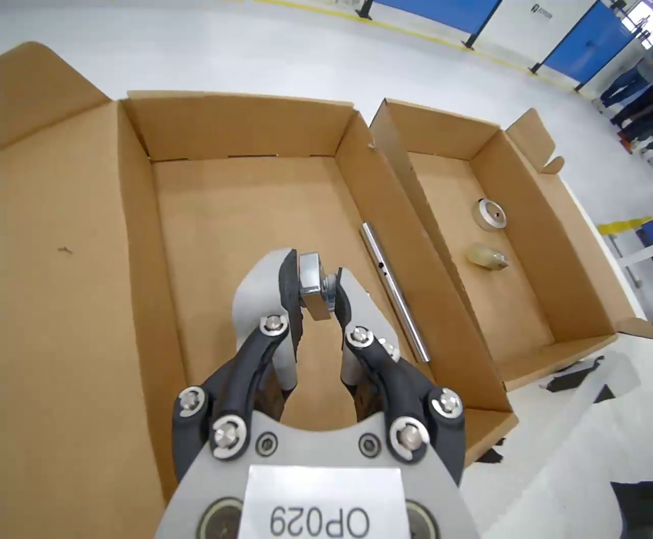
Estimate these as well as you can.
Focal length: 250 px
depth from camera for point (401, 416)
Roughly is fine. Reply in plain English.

Maybe 0.06m.

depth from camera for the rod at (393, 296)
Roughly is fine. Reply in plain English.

Maybe 0.24m.

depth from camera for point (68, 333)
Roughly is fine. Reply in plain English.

Maybe 0.12m.

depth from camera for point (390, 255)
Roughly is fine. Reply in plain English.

Maybe 0.25m.

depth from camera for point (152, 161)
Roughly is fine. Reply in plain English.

Maybe 0.22m.

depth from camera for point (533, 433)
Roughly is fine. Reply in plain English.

Maybe 0.24m.

